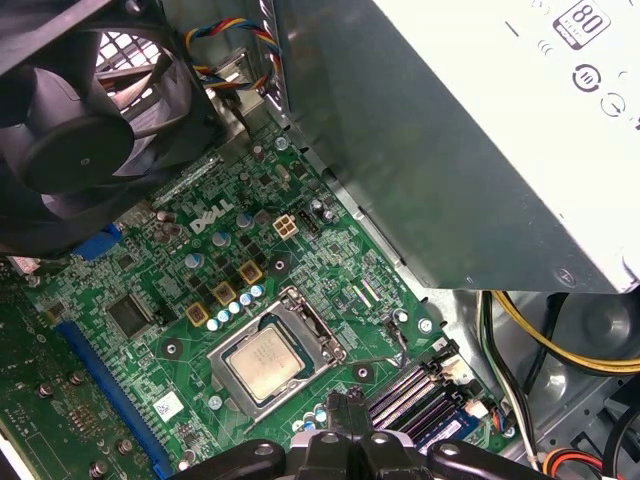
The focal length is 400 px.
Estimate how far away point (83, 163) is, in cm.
13.0
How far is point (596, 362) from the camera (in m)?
0.175
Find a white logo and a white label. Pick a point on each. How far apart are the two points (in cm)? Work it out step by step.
White logo: at (207, 219), depth ≈ 22.7 cm
White label: at (167, 405), depth ≈ 21.6 cm
Offset in the image plane ≈ 10.5 cm
Depth offset = 22.7 - 21.6 = 1.1 cm
Total distance = sqrt(offset in the image plane^2 + depth offset^2) = sqrt(10.5^2 + 1.1^2) = 10.6 cm
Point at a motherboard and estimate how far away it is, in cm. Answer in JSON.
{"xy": [243, 300], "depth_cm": 21.5}
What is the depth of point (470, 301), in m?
0.233
